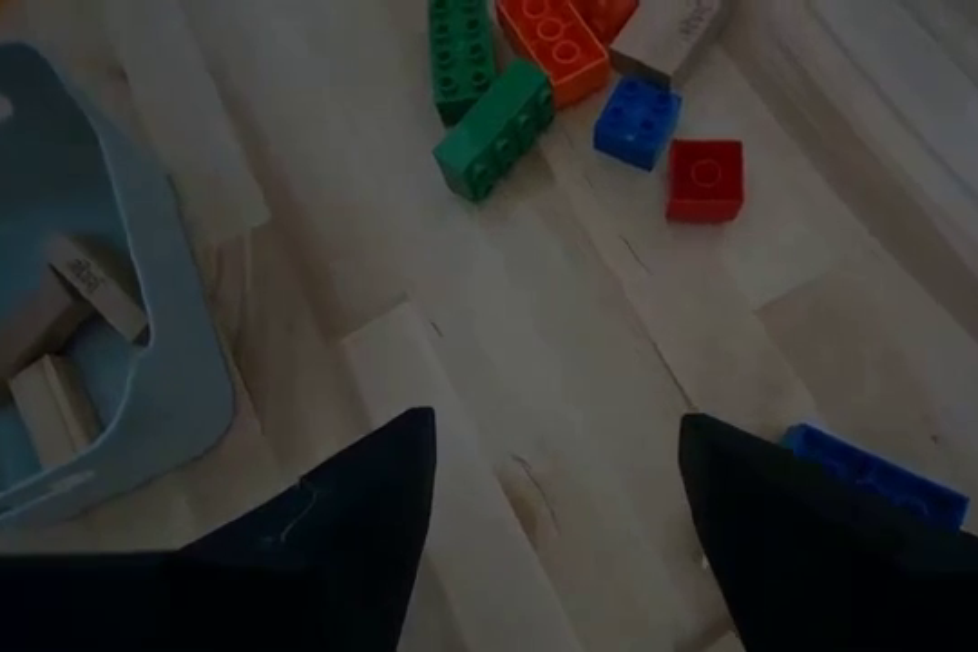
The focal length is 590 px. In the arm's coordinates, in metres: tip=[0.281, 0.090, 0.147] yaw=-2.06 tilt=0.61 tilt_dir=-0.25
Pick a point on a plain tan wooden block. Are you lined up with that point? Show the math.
Plain tan wooden block: pixel (35, 332)
Going straight down, the gripper lands at: (591, 453)
Gap right in the picture ≈ -0.260 m
Gap up in the picture ≈ 0.055 m
Picture right, in the arm's axes = (cos(yaw), sin(yaw)) = (cos(-2.06), sin(-2.06)) = (-0.470, -0.883)
Picture up, in the arm's axes = (-sin(yaw), cos(yaw)) = (0.883, -0.470)
Move = gap right × picture right + gap up × picture up = -0.260 × (-0.470, -0.883) + 0.055 × (0.883, -0.470) = (0.171, 0.204) m
New position = tip + move = (0.281, 0.090) + (0.171, 0.204) = (0.452, 0.294) m
Distance to move = √(0.171² + 0.204²) = 0.266 m
Lined up (within 0.02 m)? 0.266 ≥ 0.02, so no
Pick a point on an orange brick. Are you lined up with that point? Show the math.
Orange brick: pixel (546, 28)
Going straight down, the gripper lands at: (591, 453)
Gap right in the picture ≈ -0.017 m
Gap up in the picture ≈ 0.210 m
Picture right, in the arm's axes = (cos(yaw), sin(yaw)) = (cos(-2.06), sin(-2.06)) = (-0.470, -0.883)
Picture up, in the arm's axes = (-sin(yaw), cos(yaw)) = (0.883, -0.470)
Move = gap right × picture right + gap up × picture up = -0.017 × (-0.470, -0.883) + 0.210 × (0.883, -0.470) = (0.193, -0.084) m
New position = tip + move = (0.281, 0.090) + (0.193, -0.084) = (0.474, 0.006) m
Distance to move = √(0.193² + (-0.084)²) = 0.210 m
Lined up (within 0.02 m)? 0.210 ≥ 0.02, so no
